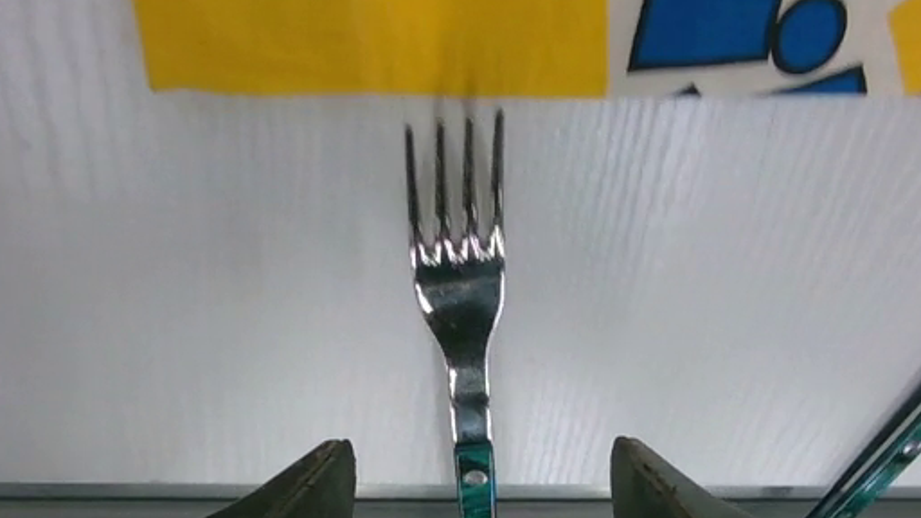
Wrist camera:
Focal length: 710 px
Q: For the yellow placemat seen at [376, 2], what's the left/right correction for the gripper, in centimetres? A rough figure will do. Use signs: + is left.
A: 2
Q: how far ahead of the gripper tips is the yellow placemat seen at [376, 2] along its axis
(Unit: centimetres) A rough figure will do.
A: 7
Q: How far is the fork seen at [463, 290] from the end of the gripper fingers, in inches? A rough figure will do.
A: 2
